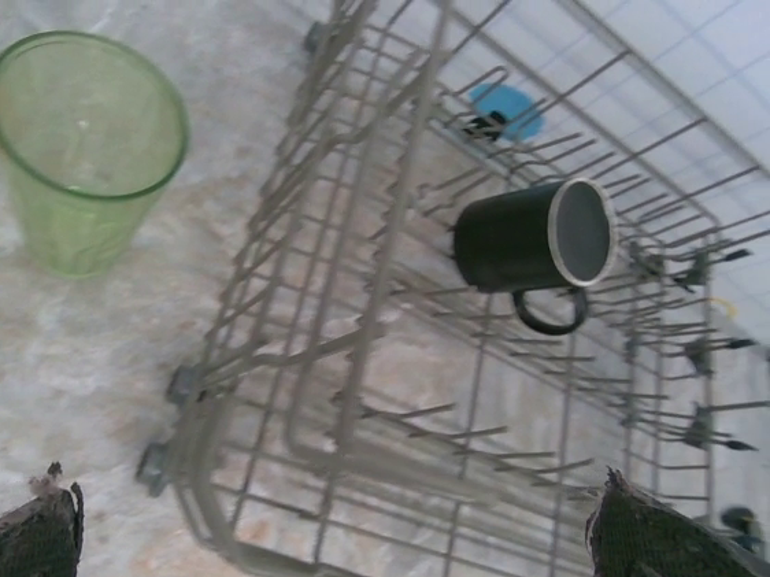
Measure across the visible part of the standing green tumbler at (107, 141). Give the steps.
Physical span ≈ 8.3 cm
Opposite edges: (5, 171), (187, 118)
Span in the image = √((187 − 5)² + (171 − 118)²) = 190 px
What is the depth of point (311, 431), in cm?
39.8
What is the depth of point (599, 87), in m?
0.516
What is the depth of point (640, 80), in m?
0.501
